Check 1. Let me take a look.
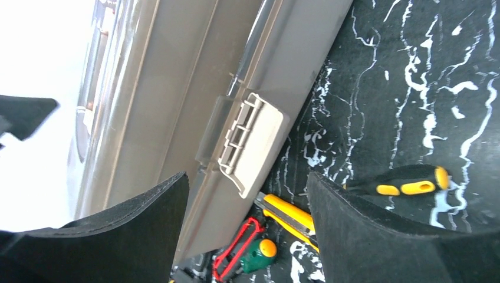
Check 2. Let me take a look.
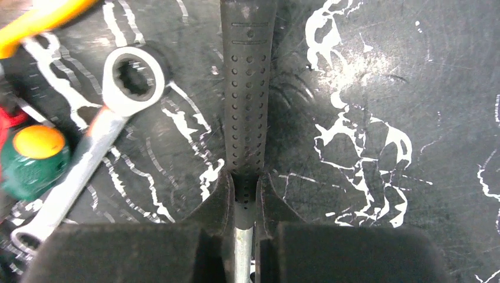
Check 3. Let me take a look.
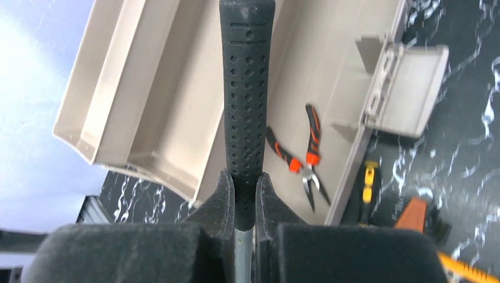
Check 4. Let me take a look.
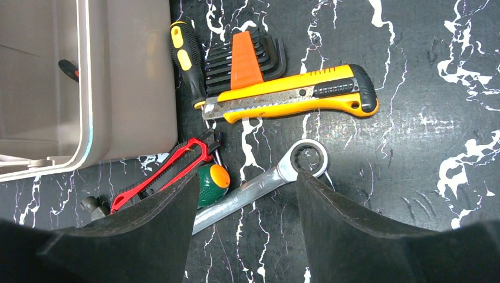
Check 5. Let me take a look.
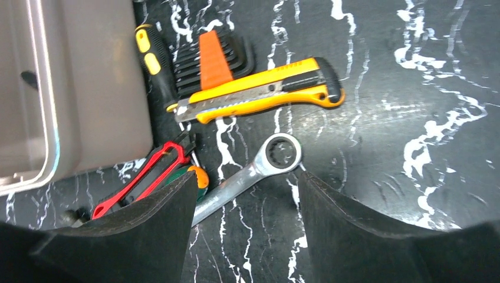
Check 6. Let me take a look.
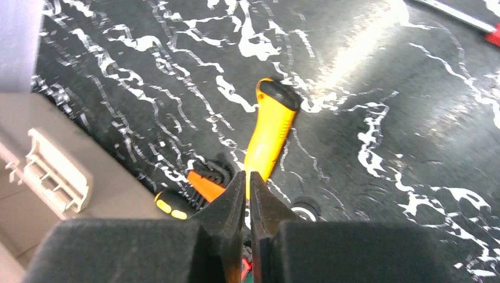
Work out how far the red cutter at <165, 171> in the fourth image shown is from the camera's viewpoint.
Maybe 0.247 metres.
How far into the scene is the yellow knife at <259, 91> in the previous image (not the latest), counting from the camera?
0.208 metres from the camera.
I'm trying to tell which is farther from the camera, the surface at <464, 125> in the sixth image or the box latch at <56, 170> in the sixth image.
The box latch at <56, 170> in the sixth image is the farther one.
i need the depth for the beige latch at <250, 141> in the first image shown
The camera is 0.249 metres from the beige latch at <250, 141> in the first image shown.
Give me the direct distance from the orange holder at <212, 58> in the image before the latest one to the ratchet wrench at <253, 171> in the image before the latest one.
About 0.105 metres, straight-line.
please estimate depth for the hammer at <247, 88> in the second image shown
I'd estimate 0.109 metres.
